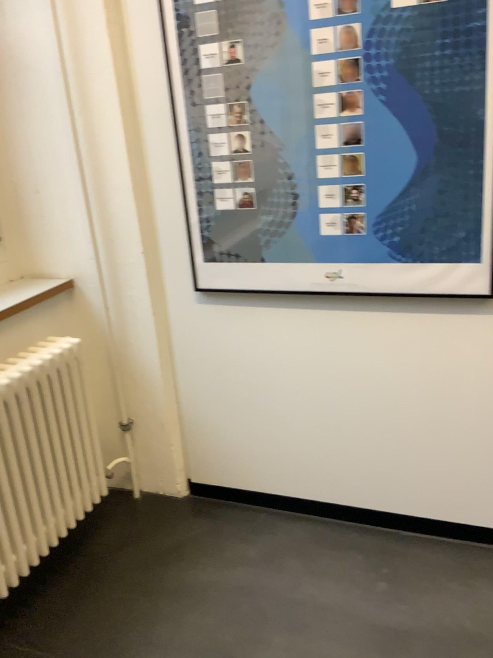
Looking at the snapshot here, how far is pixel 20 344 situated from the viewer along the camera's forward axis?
199 cm

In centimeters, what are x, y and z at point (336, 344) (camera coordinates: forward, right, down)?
(198, 28, 5)

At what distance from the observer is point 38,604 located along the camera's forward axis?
1.95 metres

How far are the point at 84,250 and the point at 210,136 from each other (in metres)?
0.64

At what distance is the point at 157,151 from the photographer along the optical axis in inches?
77.1

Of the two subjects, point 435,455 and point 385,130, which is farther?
point 435,455

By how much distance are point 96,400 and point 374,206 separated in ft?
4.01

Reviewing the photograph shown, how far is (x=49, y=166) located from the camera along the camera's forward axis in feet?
6.90

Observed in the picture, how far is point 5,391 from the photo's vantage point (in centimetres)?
174

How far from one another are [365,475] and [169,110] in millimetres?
1341

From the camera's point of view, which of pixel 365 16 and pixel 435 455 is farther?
pixel 435 455

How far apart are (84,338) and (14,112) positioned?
0.81m

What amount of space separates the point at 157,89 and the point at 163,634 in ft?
5.24

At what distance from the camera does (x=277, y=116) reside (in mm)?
1759

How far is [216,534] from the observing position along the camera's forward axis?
7.22ft

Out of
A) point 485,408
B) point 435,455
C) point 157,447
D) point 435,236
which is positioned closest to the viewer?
point 435,236

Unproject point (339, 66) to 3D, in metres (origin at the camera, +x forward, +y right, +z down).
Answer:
(1.65, 0.25, -0.70)

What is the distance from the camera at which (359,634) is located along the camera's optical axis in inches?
69.1

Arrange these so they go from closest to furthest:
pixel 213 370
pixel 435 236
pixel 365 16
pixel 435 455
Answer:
pixel 365 16
pixel 435 236
pixel 435 455
pixel 213 370

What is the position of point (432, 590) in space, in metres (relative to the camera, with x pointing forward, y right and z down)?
(1.88, 0.55, 0.77)

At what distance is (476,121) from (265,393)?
1.07m

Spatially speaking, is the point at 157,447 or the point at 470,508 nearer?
the point at 470,508

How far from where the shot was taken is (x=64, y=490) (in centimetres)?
201
